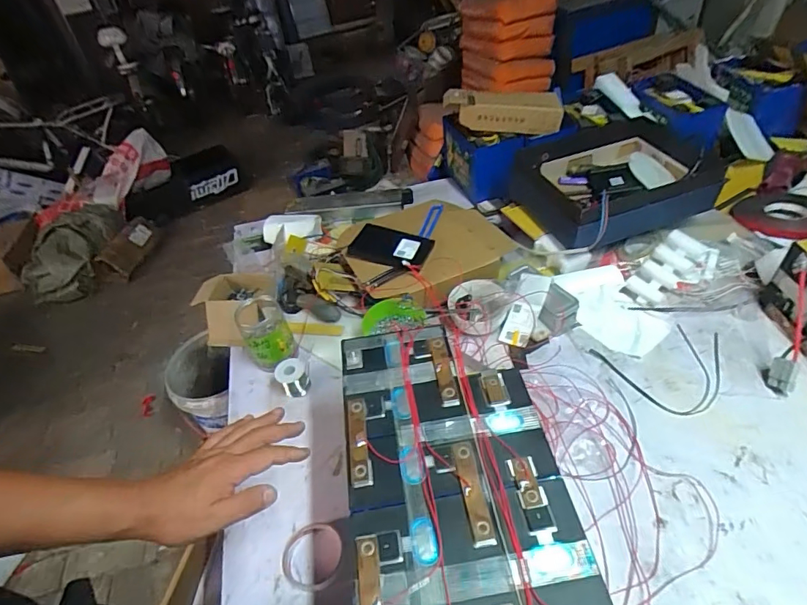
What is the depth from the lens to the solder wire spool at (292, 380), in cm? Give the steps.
Edges: (292, 357), (292, 397)
True size across the line of sight ≈ 7.4 cm
Size in the image = 397 - 357 = 40 px
Focal length ≈ 470 px
Depth = focal length * true size / size in the image = 470 * 7.4 / 40 = 87.0 cm
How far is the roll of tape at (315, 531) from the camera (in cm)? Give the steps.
Edges: (312, 523), (312, 592)
True size across the line of sight ≈ 9.6 cm
Size in the image = 592 - 523 = 69 px
Depth = focal length * true size / size in the image = 470 * 9.6 / 69 = 65.4 cm
